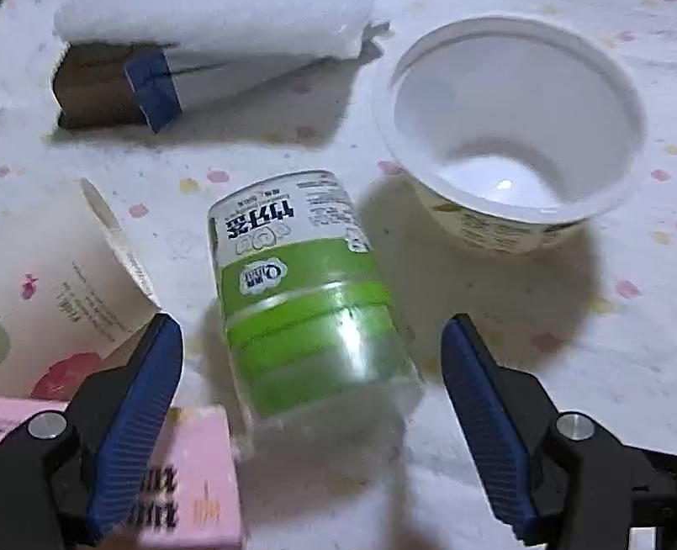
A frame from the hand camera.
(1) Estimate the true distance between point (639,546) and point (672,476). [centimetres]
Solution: 8.6
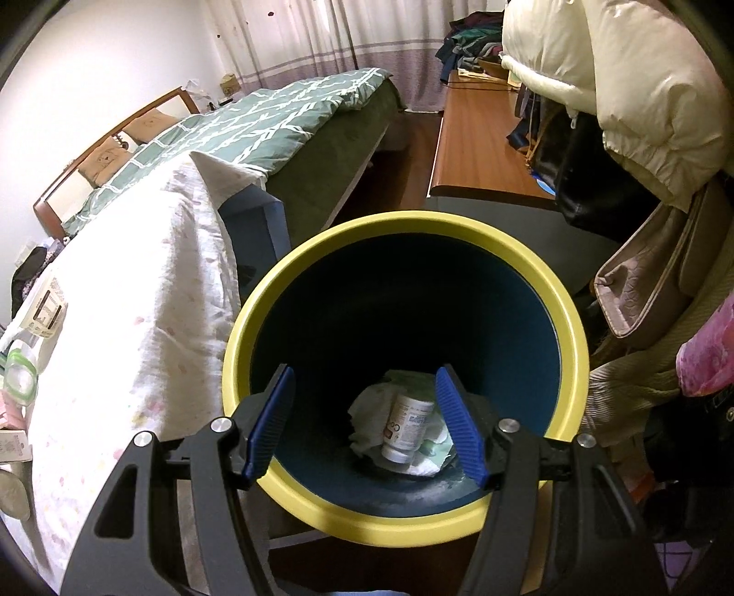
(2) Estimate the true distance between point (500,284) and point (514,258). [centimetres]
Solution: 2.8
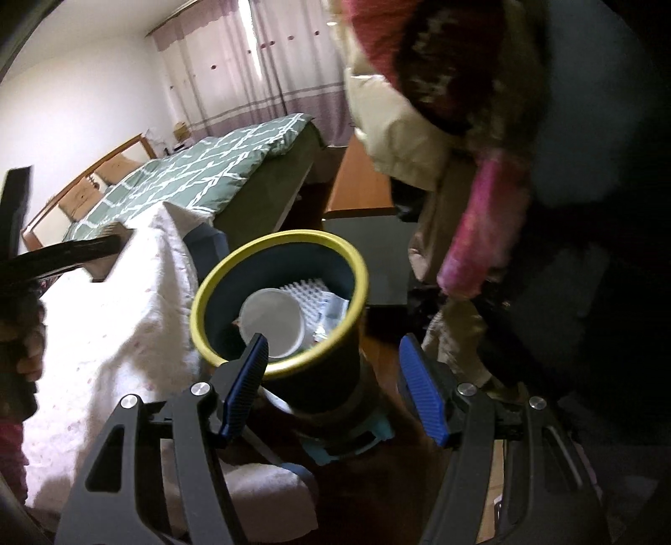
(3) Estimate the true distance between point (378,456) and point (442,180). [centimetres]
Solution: 80.4
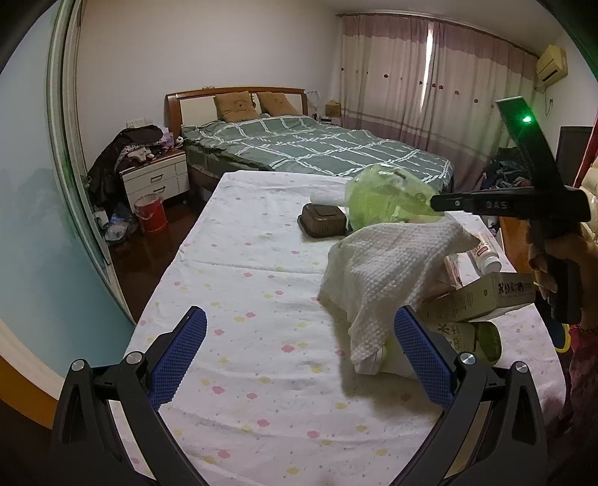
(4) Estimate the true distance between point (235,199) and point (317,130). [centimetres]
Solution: 207.3
